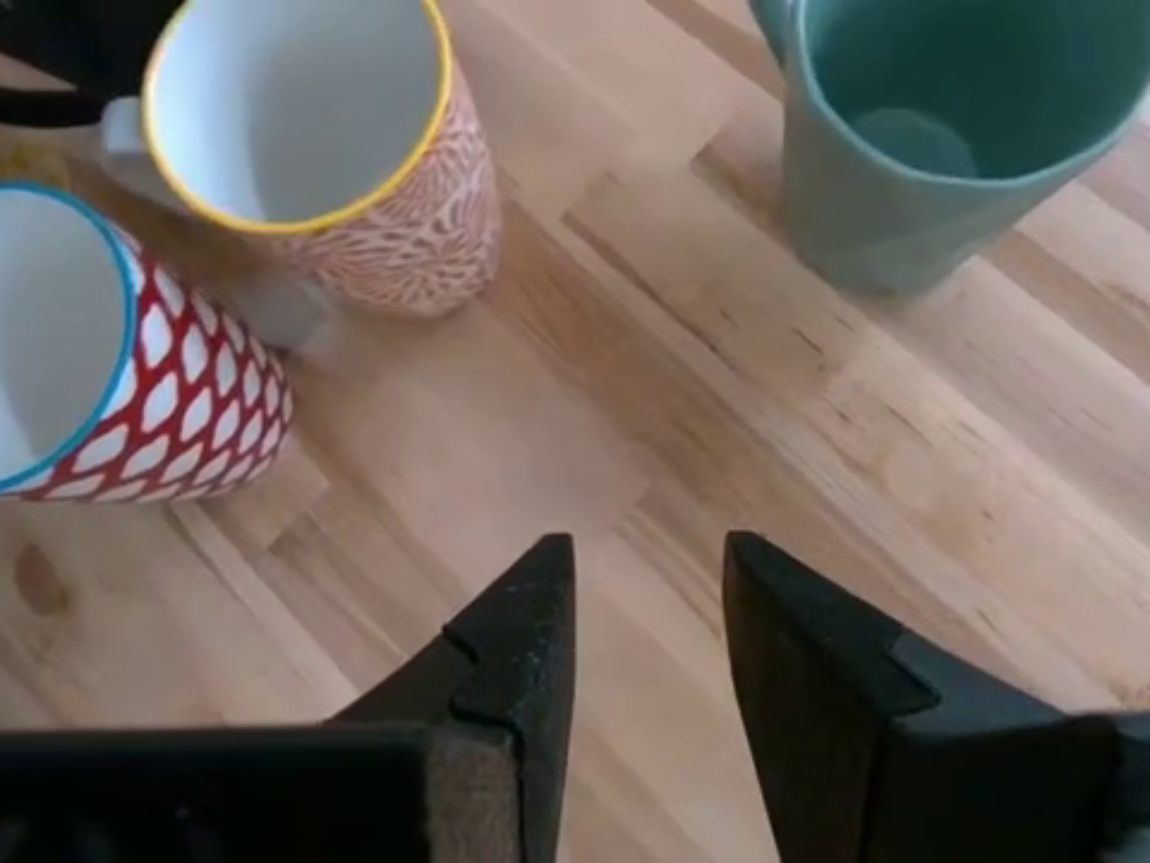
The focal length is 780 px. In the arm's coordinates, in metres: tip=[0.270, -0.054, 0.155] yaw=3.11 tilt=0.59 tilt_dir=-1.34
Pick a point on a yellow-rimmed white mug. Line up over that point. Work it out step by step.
Yellow-rimmed white mug: at (298, 123)
Where the gripper would land: (696, 584)
Gap right in the image ≈ -0.115 m
Gap up in the image ≈ 0.138 m
Image right, in the arm's axes = (cos(yaw), sin(yaw)) = (cos(3.11), sin(3.11)) = (-1.000, 0.032)
Image up, in the arm's axes = (-sin(yaw), cos(yaw)) = (-0.032, -1.000)
Move = gap right * image right + gap up * image up = -0.115 * (-1.000, 0.032) + 0.138 * (-0.032, -1.000) = (0.111, -0.142) m
New position = tip + move = (0.270, -0.054) + (0.111, -0.142) = (0.381, -0.196) m
Distance to move = sqrt(0.111^2 + (-0.142)^2) = 0.180 m
Already lined up (within 0.02 m)? 0.180 >= 0.02, so no
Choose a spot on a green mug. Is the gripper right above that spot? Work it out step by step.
Green mug: at (959, 97)
Where the gripper would land: (696, 584)
Gap right in the image ≈ 0.093 m
Gap up in the image ≈ 0.161 m
Image right, in the arm's axes = (cos(yaw), sin(yaw)) = (cos(3.11), sin(3.11)) = (-1.000, 0.032)
Image up, in the arm's axes = (-sin(yaw), cos(yaw)) = (-0.032, -1.000)
Move = gap right * image right + gap up * image up = 0.093 * (-1.000, 0.032) + 0.161 * (-0.032, -1.000) = (-0.098, -0.158) m
New position = tip + move = (0.270, -0.054) + (-0.098, -0.158) = (0.172, -0.212) m
Distance to move = sqrt((-0.098)^2 + (-0.158)^2) = 0.186 m
Lined up (within 0.02 m)? 0.186 >= 0.02, so no
